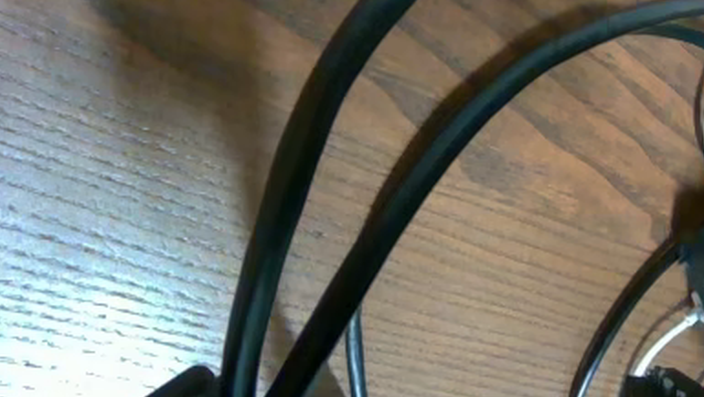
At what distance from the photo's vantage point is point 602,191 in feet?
0.60

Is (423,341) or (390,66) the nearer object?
(390,66)

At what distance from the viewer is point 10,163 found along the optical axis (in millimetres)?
134

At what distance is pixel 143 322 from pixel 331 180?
5.7 centimetres

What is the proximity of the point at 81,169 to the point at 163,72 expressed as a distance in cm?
2.7

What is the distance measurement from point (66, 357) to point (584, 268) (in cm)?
15.0

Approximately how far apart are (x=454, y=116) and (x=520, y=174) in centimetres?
3.0

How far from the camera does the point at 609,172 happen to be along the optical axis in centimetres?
18.1

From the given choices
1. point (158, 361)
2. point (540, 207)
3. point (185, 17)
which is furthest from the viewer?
point (540, 207)

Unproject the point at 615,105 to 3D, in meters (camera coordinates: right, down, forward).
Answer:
(0.081, -0.029, 0.174)

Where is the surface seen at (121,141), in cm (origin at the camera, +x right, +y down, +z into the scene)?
(-5.0, -1.2, 13.8)

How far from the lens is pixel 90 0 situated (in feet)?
0.42

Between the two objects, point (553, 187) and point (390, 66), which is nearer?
point (390, 66)

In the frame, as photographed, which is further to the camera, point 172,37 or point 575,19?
point 575,19

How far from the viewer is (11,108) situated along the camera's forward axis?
130 millimetres

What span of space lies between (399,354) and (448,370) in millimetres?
20

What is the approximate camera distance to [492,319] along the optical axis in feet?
0.60

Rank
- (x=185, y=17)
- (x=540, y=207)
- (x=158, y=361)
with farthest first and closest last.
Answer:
(x=540, y=207)
(x=158, y=361)
(x=185, y=17)

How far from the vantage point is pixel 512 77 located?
6.26 inches

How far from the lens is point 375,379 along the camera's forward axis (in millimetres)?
178

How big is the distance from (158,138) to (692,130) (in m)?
0.16

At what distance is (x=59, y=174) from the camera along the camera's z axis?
13.7 cm

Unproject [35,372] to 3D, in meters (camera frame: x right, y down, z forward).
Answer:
(-0.072, 0.040, 0.149)
